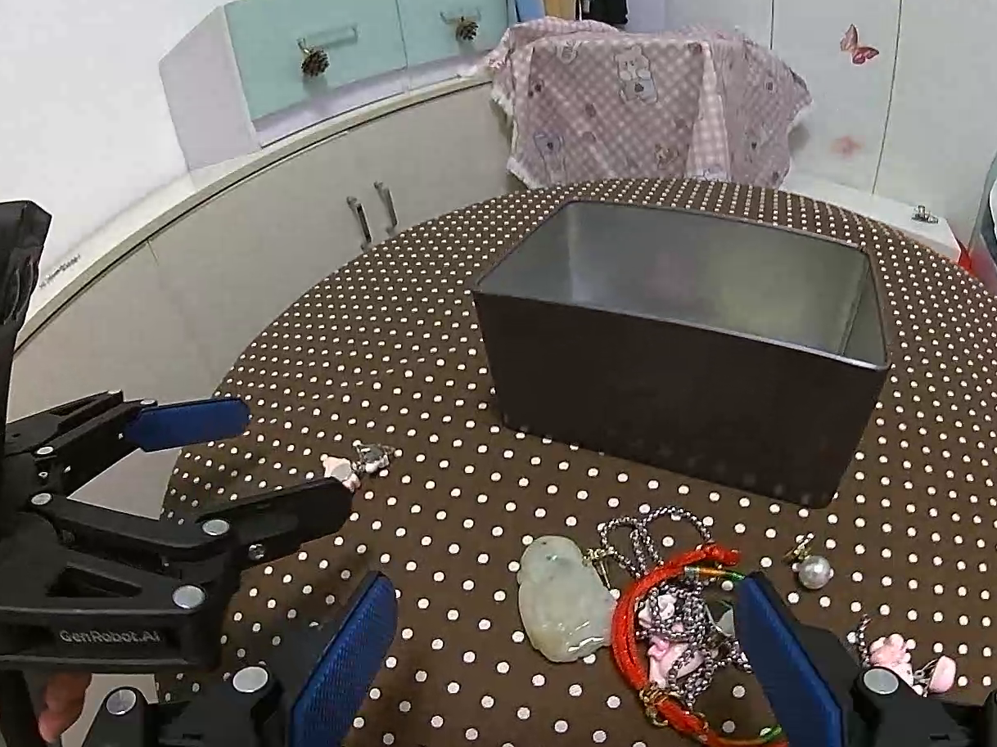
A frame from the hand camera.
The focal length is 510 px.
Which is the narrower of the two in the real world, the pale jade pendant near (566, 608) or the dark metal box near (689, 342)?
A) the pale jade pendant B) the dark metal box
A
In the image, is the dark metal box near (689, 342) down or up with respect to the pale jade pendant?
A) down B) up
B
